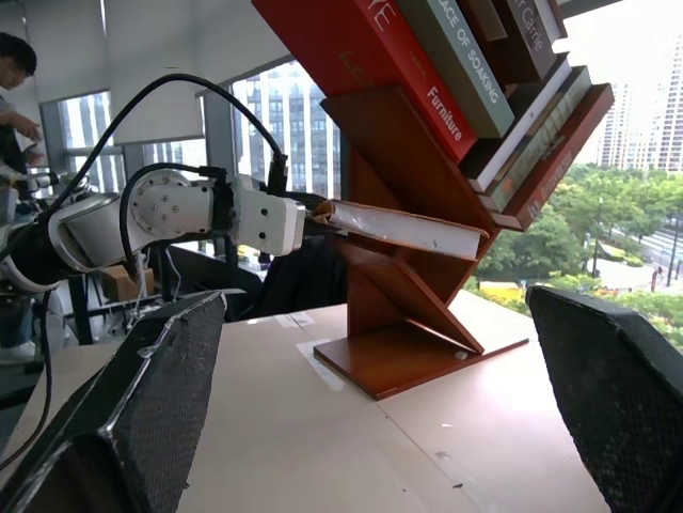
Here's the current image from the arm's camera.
> For the book @ (x=406, y=227) and point (x=622, y=343), how much farther from the camera is the first?
Close to 35.9 cm.
> Measure how far the book @ (x=406, y=227) and point (x=208, y=326) are from each other.
I get 35.3 cm.
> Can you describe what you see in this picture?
A white robot arm is reaching to a book on a slanted brown bookshelf that stands on a pale table, with windows overlooking trees and tall buildings behind it.
> Estimate depth: point (x=159, y=166).
Somewhere near 35.7 cm.
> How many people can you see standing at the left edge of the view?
One person.
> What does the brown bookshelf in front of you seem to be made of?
It seems to be made of wood.
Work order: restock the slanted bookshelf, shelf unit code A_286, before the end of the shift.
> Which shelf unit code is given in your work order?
A_286
> At what distance from the camera does point (x=614, y=493) appear?
I'd estimate 7.0 cm.
